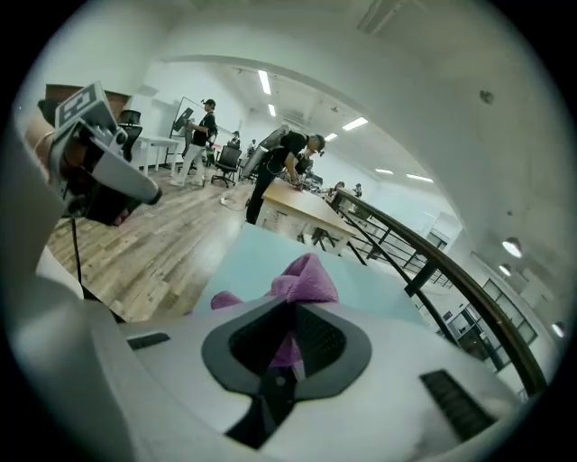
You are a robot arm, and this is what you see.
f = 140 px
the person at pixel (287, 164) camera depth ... 154 centimetres.
